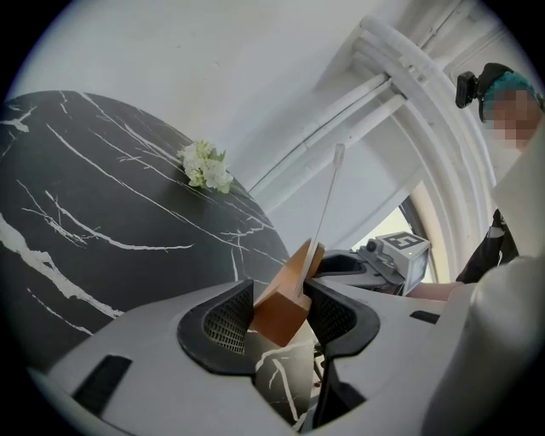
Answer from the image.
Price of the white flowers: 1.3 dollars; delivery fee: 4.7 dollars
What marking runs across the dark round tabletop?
White marble-like veins
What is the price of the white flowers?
The white flowers cost 1.3 dollars.
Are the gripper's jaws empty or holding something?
The gripper's jaws are holding something.
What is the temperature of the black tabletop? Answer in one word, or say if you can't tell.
Unknown
From this vantage point, how far off is the spot at (234, 116), in millimeters?
The camera is 555 mm from the spot at (234, 116).
